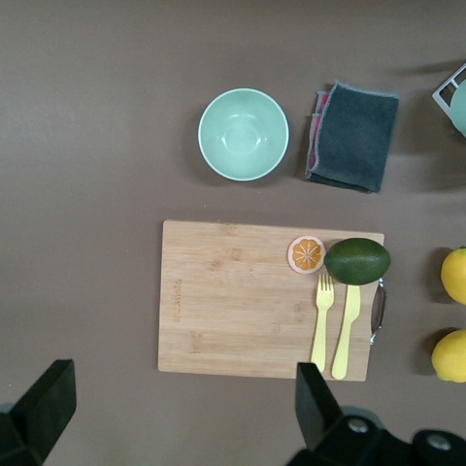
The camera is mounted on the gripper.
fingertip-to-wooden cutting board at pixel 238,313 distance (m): 0.42
